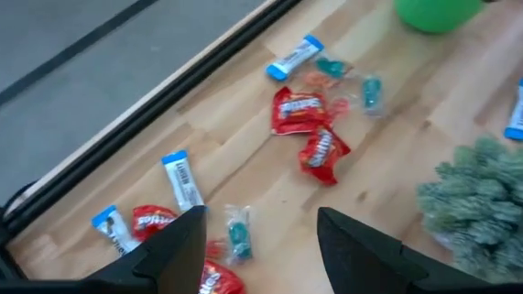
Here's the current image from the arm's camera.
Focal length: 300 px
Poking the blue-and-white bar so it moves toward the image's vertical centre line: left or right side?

left

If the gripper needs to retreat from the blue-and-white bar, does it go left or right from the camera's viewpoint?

right

